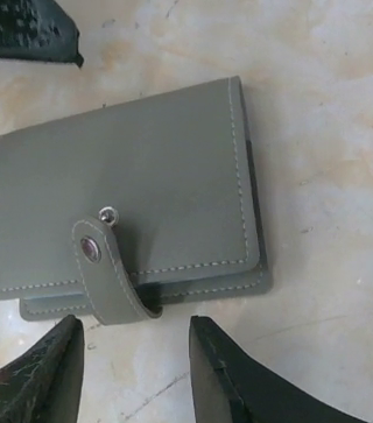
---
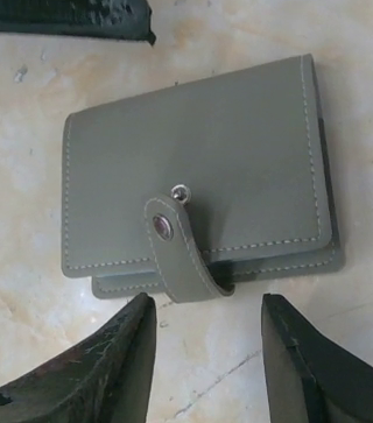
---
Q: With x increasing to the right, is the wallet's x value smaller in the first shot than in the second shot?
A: yes
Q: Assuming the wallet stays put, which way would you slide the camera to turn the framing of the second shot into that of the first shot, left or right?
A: right
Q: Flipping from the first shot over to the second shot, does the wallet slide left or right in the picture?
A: right
